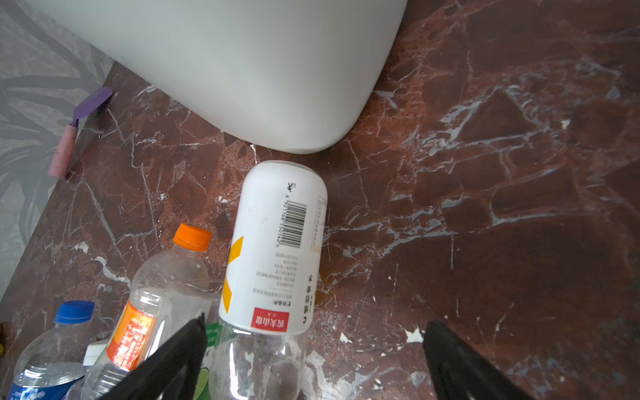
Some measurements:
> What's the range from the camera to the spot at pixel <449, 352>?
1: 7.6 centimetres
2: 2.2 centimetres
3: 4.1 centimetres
1
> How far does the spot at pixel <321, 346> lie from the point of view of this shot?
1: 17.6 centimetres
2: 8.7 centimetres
1
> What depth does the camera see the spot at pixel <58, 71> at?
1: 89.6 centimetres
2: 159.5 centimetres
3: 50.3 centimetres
3
